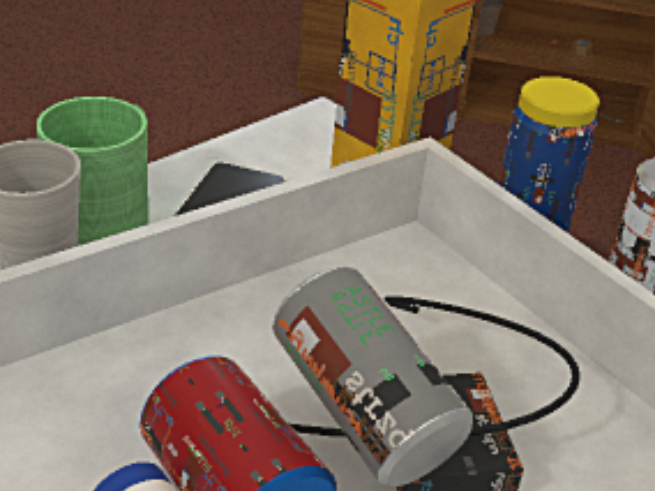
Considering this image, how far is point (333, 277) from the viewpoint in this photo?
62.7 cm

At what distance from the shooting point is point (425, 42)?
836 mm

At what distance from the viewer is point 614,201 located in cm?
220.5

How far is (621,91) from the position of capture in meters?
2.497

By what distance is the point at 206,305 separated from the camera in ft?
2.562

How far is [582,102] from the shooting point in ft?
2.631

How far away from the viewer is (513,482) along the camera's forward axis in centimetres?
64.2

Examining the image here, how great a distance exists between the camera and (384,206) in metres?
0.860
